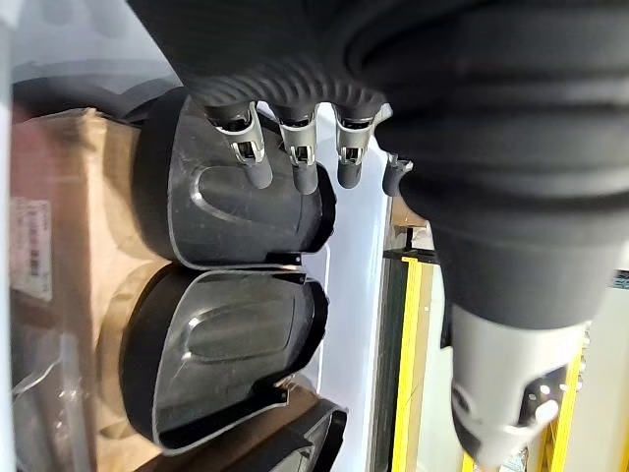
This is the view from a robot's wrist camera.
Looking through the camera, the spot at pixel (243, 136) is about 13.3 cm away.
The spot at pixel (15, 400) appears at a camera distance of 28.4 cm.
The picture puts the spot at pixel (314, 319) at a depth of 50.5 cm.
The distance between the lens and the spot at pixel (212, 443) is 35.5 cm.
Of the spot at pixel (447, 261) and the spot at pixel (314, 153), the more distant from the viewpoint is the spot at pixel (314, 153).
The spot at pixel (334, 101) appears at a camera distance of 8.7 cm.
